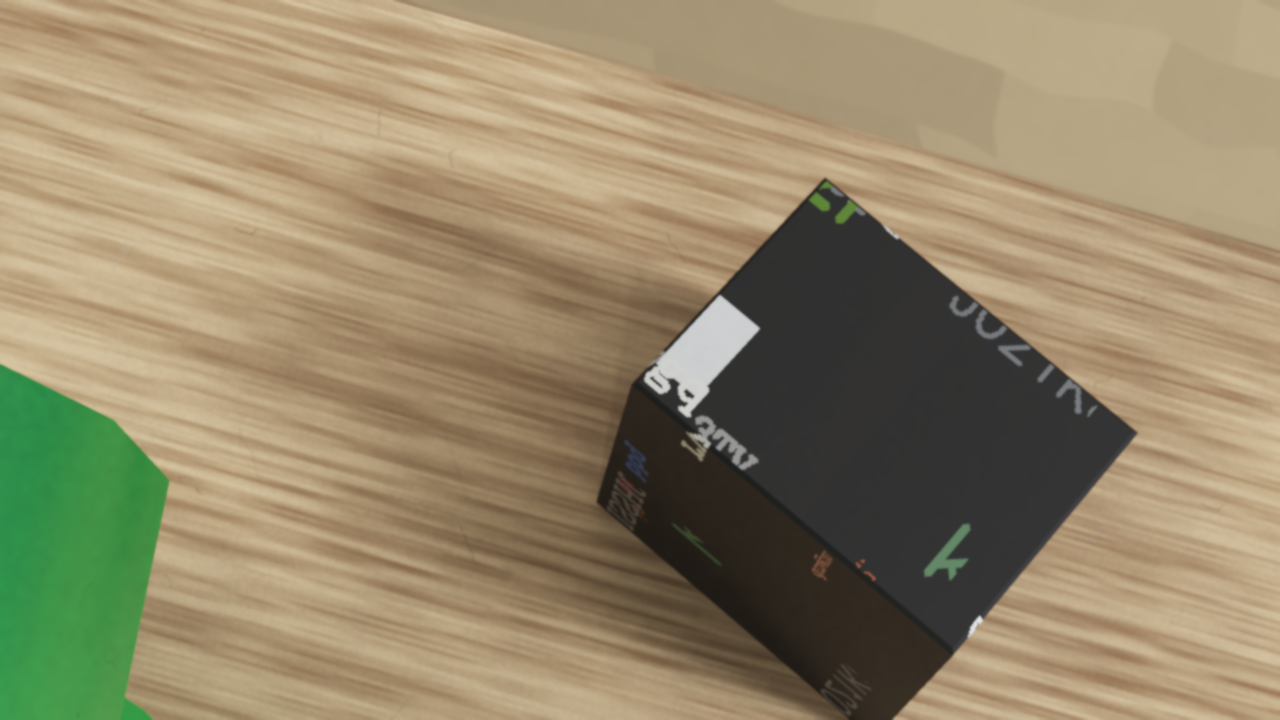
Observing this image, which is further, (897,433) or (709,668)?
(709,668)

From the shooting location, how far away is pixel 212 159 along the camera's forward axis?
1.625ft

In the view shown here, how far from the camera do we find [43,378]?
476 mm

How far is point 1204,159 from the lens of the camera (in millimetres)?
1319

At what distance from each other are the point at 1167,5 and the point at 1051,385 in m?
0.972

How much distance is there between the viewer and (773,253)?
0.425 metres

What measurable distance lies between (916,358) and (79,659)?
192 mm

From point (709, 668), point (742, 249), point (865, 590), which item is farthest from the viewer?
point (742, 249)

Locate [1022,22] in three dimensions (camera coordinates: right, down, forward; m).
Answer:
(0.205, -0.181, 1.336)

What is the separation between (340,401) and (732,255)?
3.30 inches

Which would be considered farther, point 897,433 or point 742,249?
point 742,249

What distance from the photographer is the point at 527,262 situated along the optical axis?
495mm

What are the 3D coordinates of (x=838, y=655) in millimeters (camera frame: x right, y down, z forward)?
(35, 53, 445)

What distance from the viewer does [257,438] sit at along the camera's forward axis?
47.6 centimetres

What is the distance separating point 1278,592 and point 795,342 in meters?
0.129

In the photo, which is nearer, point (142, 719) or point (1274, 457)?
point (142, 719)

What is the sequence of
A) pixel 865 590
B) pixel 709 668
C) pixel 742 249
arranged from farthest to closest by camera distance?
1. pixel 742 249
2. pixel 709 668
3. pixel 865 590

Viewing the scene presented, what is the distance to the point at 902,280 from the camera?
426 mm

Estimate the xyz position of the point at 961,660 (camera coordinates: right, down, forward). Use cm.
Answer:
(6.1, 5.7, 47.6)

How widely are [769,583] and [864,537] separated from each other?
0.037m

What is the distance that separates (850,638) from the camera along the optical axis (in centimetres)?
43.4

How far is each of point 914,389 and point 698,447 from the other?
3.8 centimetres

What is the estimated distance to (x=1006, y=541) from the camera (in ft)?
1.350
